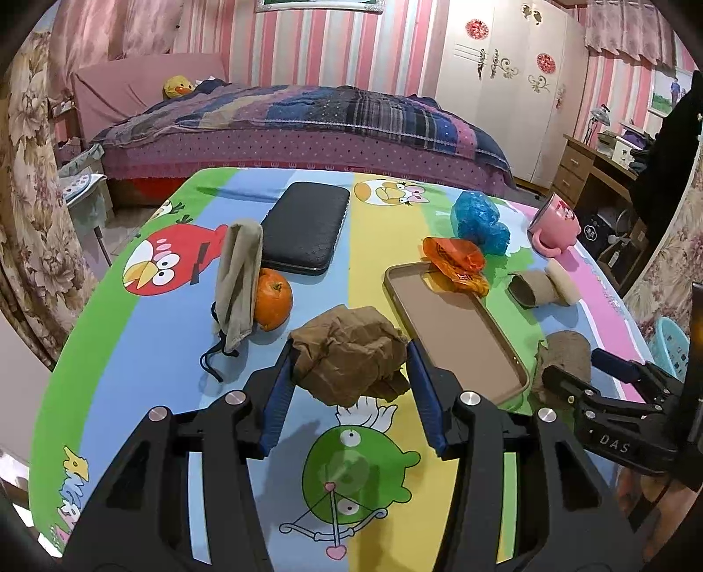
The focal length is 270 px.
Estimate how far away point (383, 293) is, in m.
0.234
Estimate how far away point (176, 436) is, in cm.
5.6
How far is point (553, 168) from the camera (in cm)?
207.3
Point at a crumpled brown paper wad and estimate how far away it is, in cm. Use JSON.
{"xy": [349, 359], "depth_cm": 10.1}
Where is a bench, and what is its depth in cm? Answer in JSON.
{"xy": [141, 352], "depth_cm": 15.6}
